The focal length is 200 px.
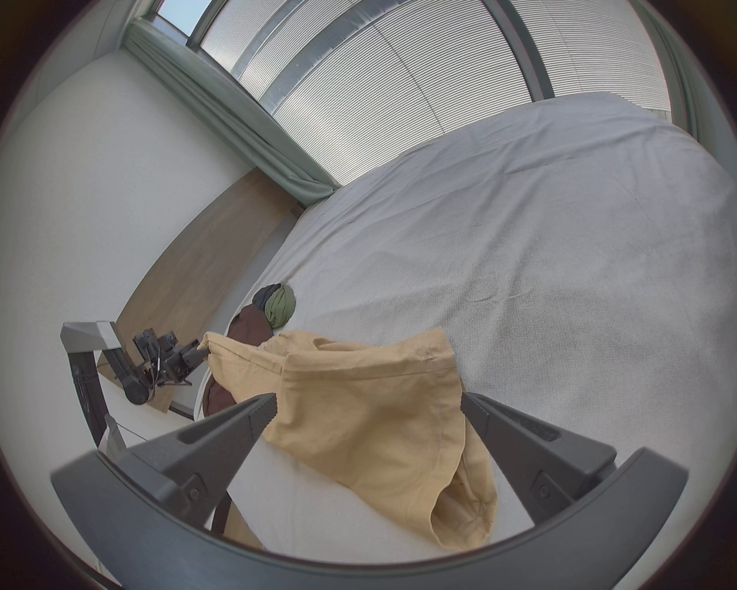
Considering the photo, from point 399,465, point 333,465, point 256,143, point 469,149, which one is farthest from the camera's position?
point 256,143

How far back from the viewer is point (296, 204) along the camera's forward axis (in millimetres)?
1338

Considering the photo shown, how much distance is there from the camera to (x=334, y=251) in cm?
58.2

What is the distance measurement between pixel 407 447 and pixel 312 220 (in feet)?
3.466

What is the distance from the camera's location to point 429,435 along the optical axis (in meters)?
0.145

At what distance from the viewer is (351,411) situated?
167 mm

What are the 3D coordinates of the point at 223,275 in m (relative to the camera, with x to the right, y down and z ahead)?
(-0.759, -0.103, 0.902)

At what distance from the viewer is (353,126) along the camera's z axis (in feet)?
3.026

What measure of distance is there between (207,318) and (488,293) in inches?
43.61

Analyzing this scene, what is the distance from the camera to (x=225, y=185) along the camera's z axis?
3.274 ft

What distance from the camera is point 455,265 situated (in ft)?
0.926

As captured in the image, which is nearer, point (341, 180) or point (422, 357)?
point (422, 357)

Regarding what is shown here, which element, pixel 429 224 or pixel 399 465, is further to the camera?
pixel 429 224

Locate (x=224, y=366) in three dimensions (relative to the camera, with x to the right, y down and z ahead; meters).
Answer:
(-0.231, 0.114, 0.267)

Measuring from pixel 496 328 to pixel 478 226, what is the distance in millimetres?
191

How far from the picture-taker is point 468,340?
210mm

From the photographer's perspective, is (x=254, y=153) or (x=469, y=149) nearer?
(x=469, y=149)

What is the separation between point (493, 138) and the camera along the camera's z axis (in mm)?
457

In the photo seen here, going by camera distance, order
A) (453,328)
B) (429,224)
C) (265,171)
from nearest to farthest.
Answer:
(453,328), (429,224), (265,171)

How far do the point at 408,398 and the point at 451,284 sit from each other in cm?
17.1

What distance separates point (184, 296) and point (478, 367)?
113.9 centimetres

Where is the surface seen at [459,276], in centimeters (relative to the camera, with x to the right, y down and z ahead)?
(13.0, -2.6, 26.7)

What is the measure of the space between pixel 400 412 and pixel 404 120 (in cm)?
126.8
